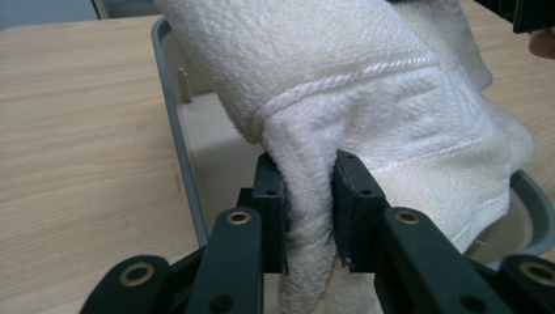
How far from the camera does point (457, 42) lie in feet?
0.526

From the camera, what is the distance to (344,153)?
0.098 m

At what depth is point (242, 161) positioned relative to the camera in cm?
25.8

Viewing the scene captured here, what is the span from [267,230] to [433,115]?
8.6 centimetres

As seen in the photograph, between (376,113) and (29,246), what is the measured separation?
24.0 centimetres

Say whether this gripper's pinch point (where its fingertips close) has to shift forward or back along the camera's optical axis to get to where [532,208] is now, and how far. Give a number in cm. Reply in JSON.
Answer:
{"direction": "forward", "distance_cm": 5.3}

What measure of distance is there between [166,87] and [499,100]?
16.34 inches

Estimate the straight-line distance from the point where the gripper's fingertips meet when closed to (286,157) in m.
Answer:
0.026

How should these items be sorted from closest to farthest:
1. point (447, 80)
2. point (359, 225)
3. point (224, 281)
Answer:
point (224, 281) → point (359, 225) → point (447, 80)

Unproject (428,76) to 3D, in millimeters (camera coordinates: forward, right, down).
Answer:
(110, 60, -31)

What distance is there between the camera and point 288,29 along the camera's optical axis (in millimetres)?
88

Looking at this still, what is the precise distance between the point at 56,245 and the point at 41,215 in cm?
3.0

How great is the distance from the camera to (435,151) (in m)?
0.120

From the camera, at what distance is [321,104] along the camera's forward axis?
0.298 ft

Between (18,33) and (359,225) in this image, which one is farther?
(18,33)

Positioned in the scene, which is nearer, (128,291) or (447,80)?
(128,291)

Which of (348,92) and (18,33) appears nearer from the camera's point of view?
(348,92)

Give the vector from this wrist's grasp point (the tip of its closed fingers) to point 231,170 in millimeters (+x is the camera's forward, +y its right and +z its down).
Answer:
(138, -51, 6)

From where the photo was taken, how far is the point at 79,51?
1.077 feet

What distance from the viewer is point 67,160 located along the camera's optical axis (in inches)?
9.46

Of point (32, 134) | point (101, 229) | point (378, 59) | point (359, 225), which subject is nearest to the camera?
point (359, 225)

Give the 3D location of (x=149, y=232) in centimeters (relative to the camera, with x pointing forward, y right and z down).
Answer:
(21.2, -9.5, 5.7)

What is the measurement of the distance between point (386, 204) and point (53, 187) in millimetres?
255

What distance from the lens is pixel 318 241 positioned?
91mm

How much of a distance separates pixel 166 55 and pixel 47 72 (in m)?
0.166

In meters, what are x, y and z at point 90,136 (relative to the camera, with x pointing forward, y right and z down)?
(0.258, -0.170, -0.018)

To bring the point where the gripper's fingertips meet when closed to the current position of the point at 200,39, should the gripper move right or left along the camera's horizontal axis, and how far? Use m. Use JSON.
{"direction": "left", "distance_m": 0.033}
